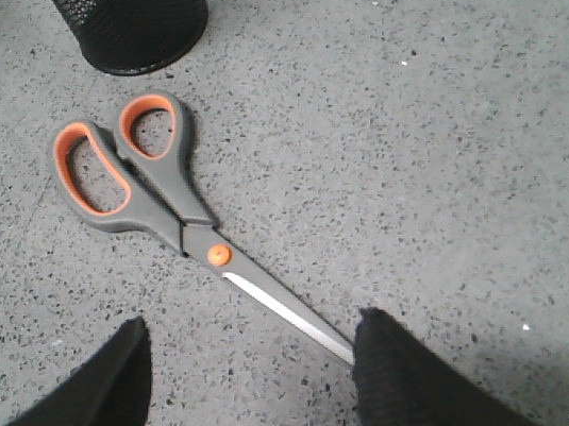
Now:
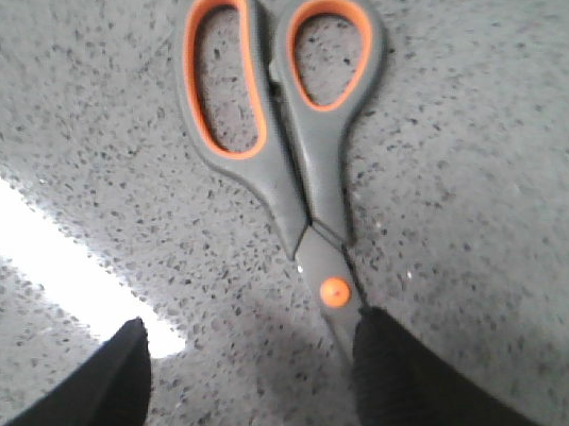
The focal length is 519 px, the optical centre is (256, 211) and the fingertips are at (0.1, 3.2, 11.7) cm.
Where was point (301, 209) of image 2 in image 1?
[171, 217]
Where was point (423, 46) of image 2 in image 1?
[213, 100]
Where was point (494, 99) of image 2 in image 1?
[269, 104]
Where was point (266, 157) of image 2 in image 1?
[135, 200]
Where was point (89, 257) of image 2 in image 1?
[42, 335]
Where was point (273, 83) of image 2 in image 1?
[125, 161]
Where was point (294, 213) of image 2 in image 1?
[167, 221]
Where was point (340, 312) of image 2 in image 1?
[230, 266]
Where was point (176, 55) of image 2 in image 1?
[56, 179]
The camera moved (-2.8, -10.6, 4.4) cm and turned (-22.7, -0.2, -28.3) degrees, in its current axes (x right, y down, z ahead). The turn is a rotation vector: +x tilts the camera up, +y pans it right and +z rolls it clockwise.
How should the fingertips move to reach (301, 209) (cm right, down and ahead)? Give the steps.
In image 1: (171, 217)
Lens distortion: small
With the camera's turn undone = (171, 217) rotated by (22.7, 0.2, 28.3) degrees = (227, -37)
Disparity in y = -37 − 209 = -246 px
Pixels from centre = -37 − 211 = -248 px
Depth = (focal length × move down − pixels from centre × move ahead) ÷ disparity = (519 × (-10.6) − (-248) × 4.4) ÷ (-246) = (-5501.4 − (-1091.2)) ÷ (-246) = -4410.2 ÷ (-246) = 17.9 cm
Right of the camera = (x − centre x) × depth ÷ focal length = (301 − 256) × 17.9 ÷ 519 = 1.6 cm
Down from the camera = (y − centre y) × depth ÷ focal length = (209 − 211) × 17.9 ÷ 519 = -0.1 cm
Offset = (right, down, depth) − fingertips = (1.6, -0.1, 17.9) − (0.1, 3.2, 11.7) = (1.5, -3.3, 6.2) cm
Is that point where the fingertips would close? no
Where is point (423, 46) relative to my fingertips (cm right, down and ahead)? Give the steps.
In image 1: (213, 100)
Lens distortion: small
With the camera's turn undone = (213, 100) rotated by (22.7, 0.2, 28.3) degrees = (332, -149)
Disparity in y = -149 − 46 = -195 px
Pixels from centre = -149 − 211 = -360 px
Depth = (focal length × move down − pixels from centre × move ahead) ÷ disparity = (519 × (-10.6) − (-360) × 4.4) ÷ (-195) = (-5501.4 − (-1584)) ÷ (-195) = -3917.4 ÷ (-195) = 20.1 cm
Right of the camera = (x − centre x) × depth ÷ focal length = (423 − 256) × 20.1 ÷ 519 = 6.5 cm
Down from the camera = (y − centre y) × depth ÷ focal length = (46 − 211) × 20.1 ÷ 519 = -6.4 cm
Offset = (right, down, depth) − fingertips = (6.5, -6.4, 20.1) − (0.1, 3.2, 11.7) = (6.4, -9.6, 8.4) cm
Is that point where the fingertips would close? no
